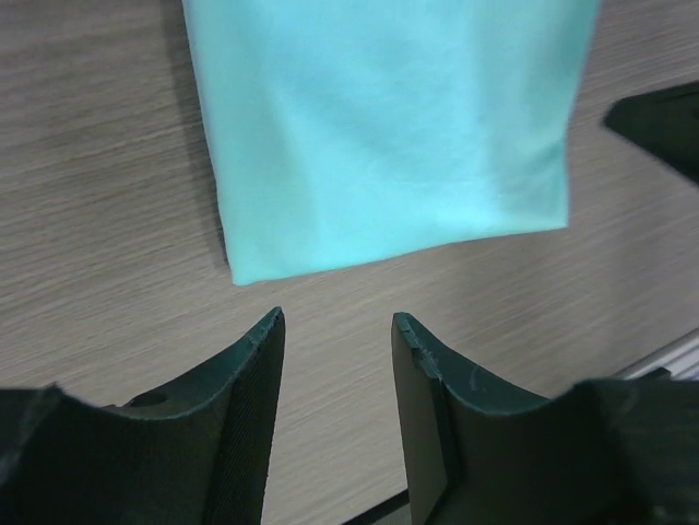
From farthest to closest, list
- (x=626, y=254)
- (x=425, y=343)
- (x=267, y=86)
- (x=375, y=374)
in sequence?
(x=626, y=254)
(x=375, y=374)
(x=267, y=86)
(x=425, y=343)

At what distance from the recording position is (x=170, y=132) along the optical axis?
0.679 ft

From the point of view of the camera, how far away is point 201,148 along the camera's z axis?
0.215 metres

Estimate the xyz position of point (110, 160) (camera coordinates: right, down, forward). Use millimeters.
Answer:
(-113, -49, 201)

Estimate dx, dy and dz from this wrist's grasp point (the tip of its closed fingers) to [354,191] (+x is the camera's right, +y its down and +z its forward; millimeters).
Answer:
(5, -59, 90)

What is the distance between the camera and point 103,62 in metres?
0.187

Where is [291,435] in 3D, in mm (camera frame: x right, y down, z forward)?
(-42, 122, 304)

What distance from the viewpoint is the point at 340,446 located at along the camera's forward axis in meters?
0.328

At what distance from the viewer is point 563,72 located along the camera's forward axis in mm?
278

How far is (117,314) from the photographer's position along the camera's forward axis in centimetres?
22.7

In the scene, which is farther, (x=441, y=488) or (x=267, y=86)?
(x=267, y=86)

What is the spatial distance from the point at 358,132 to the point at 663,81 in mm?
264

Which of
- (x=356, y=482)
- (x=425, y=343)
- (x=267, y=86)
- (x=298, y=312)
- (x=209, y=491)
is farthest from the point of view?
(x=356, y=482)

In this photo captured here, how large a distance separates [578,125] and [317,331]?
23.7 centimetres

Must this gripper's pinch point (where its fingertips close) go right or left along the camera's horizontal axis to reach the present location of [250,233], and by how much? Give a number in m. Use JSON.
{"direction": "left", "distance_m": 0.049}

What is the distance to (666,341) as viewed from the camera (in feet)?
1.532

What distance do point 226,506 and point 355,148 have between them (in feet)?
0.624

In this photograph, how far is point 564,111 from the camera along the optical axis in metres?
0.290

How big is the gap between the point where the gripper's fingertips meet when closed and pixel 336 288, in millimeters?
127

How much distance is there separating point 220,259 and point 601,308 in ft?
1.144

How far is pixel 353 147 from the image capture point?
0.755 feet

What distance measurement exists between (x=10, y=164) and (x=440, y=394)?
21.0 centimetres

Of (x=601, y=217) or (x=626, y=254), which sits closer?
(x=601, y=217)

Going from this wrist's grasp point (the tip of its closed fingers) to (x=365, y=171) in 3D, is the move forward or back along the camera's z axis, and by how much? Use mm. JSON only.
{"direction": "forward", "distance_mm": 88}

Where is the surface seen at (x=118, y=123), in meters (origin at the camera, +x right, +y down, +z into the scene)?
(-0.107, -0.066, 0.197)

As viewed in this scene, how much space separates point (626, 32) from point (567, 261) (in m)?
0.170
